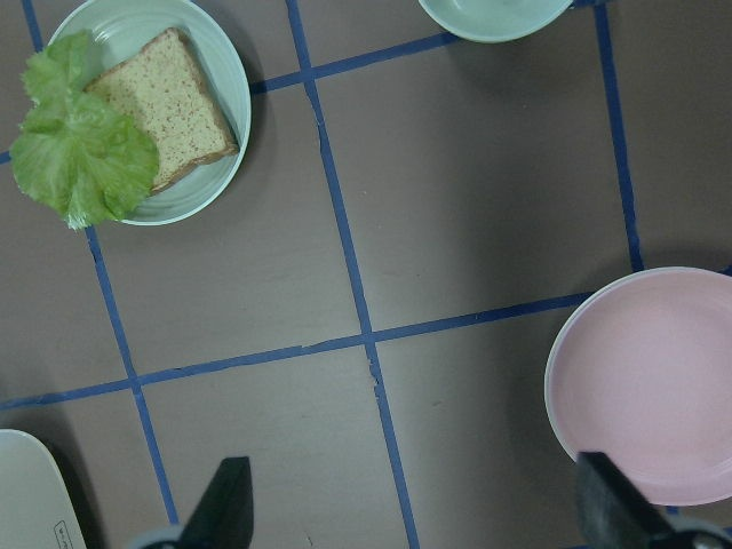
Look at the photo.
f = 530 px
How far forward is the pink plate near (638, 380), measured from the fingertips along where the gripper points? Measure in inches. Digits only. -> 11.7
Checking alignment with the pink plate: does the arm go left or right? -> right
